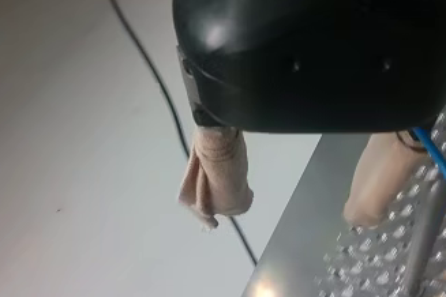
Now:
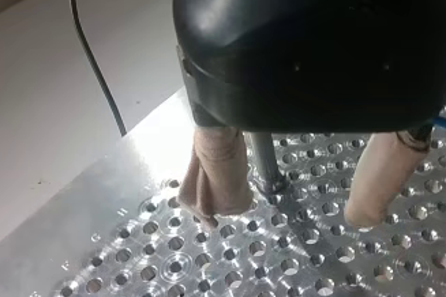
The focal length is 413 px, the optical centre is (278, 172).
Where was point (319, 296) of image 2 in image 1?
out of view
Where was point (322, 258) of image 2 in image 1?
out of view
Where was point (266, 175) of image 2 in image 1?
[412, 290]
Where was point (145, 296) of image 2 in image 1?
out of view
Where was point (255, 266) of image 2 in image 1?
out of view
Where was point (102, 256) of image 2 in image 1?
out of view
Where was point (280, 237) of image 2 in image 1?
out of view
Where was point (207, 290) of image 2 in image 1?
out of view
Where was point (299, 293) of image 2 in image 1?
out of view
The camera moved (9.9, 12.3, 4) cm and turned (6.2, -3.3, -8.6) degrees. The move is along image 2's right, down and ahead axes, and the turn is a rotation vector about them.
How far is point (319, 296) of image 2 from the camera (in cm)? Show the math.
Match in image 1: out of view, so can't triangulate
Estimated depth ≈ 19.3 cm
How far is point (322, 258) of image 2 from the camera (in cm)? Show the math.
Match in image 1: out of view, so can't triangulate
Estimated depth ≈ 20.5 cm
